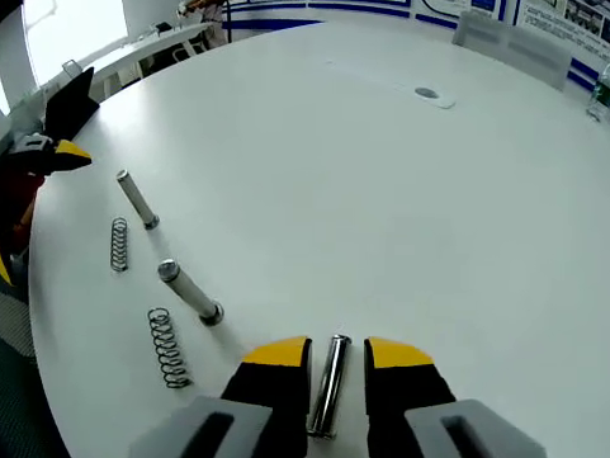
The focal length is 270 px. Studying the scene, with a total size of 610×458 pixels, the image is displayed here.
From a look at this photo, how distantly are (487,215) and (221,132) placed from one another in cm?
30.2

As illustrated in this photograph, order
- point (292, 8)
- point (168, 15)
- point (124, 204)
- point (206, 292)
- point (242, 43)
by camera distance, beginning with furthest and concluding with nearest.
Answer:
point (168, 15) > point (292, 8) > point (242, 43) > point (124, 204) > point (206, 292)

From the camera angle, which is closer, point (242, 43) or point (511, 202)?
point (511, 202)

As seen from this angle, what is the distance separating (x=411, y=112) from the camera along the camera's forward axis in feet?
1.00

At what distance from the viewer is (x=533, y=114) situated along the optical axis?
0.32 m

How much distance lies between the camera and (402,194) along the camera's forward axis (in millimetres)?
213

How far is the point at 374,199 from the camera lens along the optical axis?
0.693 ft

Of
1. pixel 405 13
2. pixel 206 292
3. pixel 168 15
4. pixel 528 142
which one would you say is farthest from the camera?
pixel 168 15

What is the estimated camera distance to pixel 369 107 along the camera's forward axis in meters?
0.32

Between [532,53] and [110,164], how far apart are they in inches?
43.11

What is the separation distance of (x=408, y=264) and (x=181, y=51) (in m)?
2.45

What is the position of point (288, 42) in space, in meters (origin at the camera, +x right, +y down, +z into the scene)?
(-0.062, -0.510, 0.609)

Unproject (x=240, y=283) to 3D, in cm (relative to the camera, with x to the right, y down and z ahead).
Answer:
(-4.4, 3.7, 17.4)

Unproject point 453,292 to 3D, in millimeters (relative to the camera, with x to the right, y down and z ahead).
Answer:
(96, 44, 154)

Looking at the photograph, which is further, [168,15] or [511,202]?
[168,15]

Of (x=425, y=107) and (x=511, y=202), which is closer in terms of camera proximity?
(x=511, y=202)

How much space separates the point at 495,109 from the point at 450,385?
0.41m

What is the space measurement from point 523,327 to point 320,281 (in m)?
0.15

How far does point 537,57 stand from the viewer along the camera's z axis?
46.4 centimetres

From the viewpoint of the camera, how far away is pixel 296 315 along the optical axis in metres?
0.16

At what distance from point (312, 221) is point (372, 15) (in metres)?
2.47

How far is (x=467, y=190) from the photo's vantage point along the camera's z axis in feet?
0.69

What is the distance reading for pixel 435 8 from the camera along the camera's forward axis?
4.317 feet
